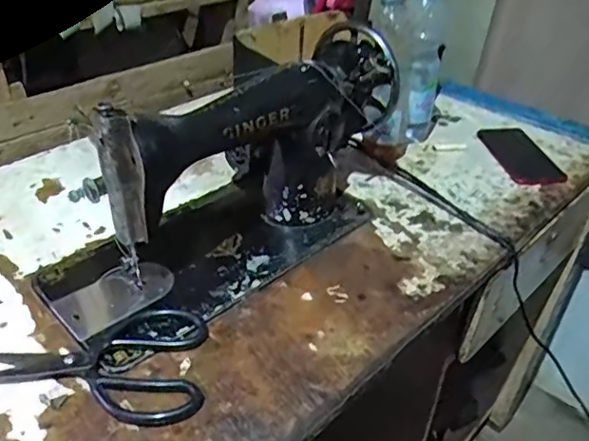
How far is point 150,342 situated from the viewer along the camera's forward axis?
49.9 cm

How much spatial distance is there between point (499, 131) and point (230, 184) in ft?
1.406

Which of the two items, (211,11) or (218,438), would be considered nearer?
(218,438)

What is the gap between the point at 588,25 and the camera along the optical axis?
1014 mm

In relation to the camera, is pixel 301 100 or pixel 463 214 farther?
pixel 463 214

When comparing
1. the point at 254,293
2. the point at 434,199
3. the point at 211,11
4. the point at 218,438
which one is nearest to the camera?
the point at 218,438

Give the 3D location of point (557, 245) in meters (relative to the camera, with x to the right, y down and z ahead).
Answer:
(0.461, 0.044, 0.941)

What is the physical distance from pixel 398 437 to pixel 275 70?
26.69 inches

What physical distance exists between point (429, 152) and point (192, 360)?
1.593ft

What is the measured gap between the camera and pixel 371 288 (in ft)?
1.865

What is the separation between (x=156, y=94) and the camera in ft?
3.410

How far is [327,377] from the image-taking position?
46.9cm

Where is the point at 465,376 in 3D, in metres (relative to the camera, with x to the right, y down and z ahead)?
(0.362, 0.330, 1.134)

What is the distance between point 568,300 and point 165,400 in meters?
0.973

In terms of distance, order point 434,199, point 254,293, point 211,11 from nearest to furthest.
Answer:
point 254,293
point 434,199
point 211,11

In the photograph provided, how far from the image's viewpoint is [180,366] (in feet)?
1.572

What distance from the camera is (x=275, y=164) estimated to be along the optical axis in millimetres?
633

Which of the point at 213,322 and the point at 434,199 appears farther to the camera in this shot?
the point at 434,199

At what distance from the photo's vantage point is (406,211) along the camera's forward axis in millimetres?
679

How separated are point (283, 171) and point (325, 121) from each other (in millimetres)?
77

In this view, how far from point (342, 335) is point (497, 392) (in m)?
0.814

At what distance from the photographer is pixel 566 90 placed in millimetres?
1259

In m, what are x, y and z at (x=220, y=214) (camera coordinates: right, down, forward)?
(-0.089, -0.008, 0.652)
